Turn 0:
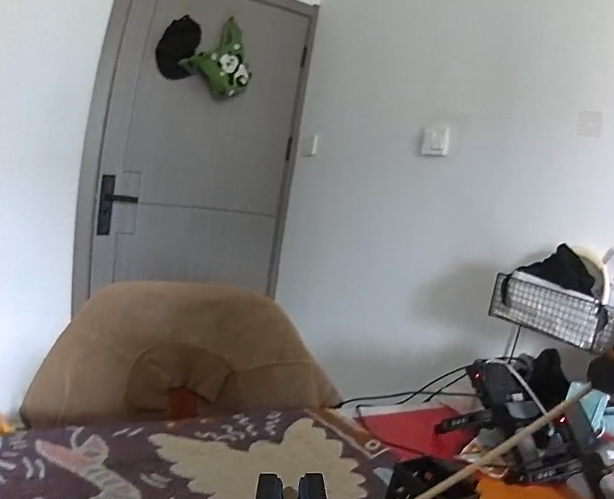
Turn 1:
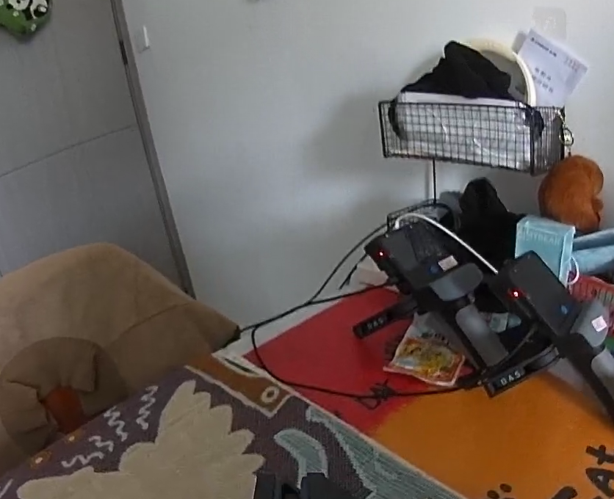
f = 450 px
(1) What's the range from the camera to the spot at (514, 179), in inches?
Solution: 26.6
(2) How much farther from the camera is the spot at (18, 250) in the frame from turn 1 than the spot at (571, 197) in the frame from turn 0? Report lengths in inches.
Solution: 19.6
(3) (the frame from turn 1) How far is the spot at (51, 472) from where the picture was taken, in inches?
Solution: 16.2
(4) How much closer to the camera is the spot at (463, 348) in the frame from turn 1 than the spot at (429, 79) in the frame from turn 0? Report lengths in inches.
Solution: 32.5
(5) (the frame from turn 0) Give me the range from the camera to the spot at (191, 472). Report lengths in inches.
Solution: 19.1
